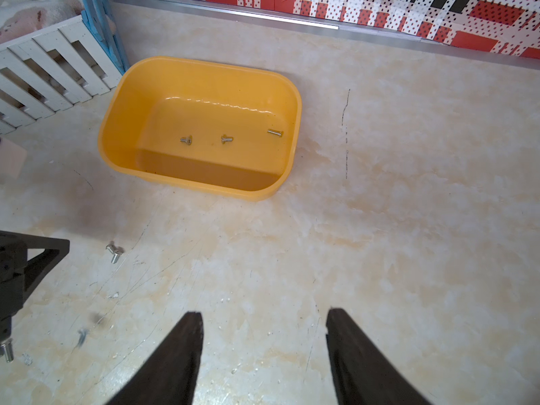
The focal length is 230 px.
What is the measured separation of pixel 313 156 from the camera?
13.62 inches

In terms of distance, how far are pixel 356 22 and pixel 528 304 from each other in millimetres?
487

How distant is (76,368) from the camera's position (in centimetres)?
26.6

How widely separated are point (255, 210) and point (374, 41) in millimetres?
360

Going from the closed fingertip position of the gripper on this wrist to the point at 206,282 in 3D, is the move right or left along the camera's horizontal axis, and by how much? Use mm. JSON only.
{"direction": "left", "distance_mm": 80}

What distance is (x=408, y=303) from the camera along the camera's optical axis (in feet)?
0.962

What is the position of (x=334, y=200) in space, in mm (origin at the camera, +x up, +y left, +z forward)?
(3, -91, 328)

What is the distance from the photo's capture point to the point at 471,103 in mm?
375

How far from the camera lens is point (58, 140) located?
1.140 ft

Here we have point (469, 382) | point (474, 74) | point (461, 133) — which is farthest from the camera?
point (474, 74)

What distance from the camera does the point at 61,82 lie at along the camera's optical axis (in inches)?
12.72

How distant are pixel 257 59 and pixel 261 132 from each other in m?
0.140

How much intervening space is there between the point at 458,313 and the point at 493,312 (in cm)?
4.3

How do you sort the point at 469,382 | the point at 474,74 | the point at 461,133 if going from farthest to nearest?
1. the point at 474,74
2. the point at 461,133
3. the point at 469,382

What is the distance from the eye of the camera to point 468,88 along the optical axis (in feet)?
1.257

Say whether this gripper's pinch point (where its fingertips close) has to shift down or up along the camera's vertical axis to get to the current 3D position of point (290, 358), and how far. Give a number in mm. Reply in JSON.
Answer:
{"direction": "down", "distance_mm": 124}

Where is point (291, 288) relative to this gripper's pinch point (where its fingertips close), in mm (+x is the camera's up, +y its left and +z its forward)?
(-53, -31, 200)

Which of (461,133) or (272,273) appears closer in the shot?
(272,273)

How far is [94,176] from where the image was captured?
333 mm

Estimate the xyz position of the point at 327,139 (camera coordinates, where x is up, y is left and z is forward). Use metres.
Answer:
(0.090, -0.088, 0.354)

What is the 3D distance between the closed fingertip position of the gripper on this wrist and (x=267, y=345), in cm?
21.4

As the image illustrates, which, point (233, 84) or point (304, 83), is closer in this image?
point (233, 84)

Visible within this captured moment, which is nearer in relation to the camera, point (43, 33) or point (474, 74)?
point (43, 33)

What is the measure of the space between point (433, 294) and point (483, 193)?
15.7 cm

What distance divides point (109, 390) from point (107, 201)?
0.221 metres

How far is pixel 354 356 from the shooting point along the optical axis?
3.04 inches

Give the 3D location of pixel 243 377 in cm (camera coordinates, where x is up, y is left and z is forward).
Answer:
(-19.1, 3.2, 26.8)
